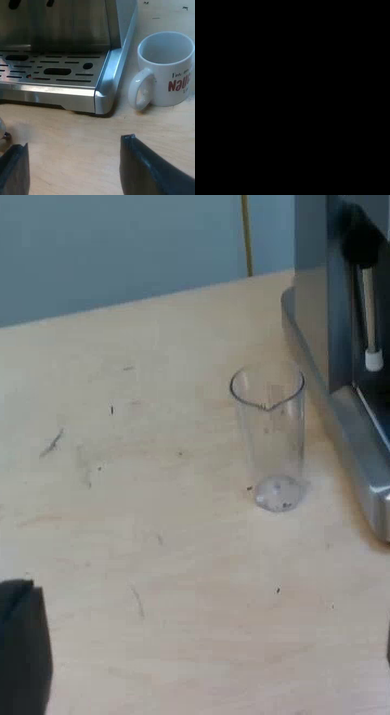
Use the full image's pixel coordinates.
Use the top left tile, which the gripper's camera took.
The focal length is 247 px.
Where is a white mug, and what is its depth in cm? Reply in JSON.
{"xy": [166, 69], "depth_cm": 35.8}
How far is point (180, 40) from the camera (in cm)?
39.4
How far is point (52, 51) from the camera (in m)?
0.510
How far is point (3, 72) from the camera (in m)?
0.504
